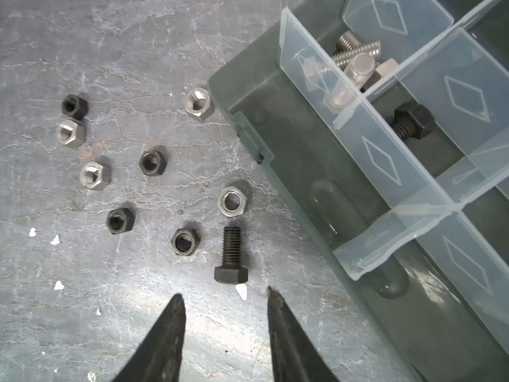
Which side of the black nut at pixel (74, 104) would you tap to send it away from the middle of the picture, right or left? Right.
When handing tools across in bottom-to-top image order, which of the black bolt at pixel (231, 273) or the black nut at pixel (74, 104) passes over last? The black nut.
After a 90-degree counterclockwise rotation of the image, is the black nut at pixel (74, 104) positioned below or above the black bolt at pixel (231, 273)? Below.
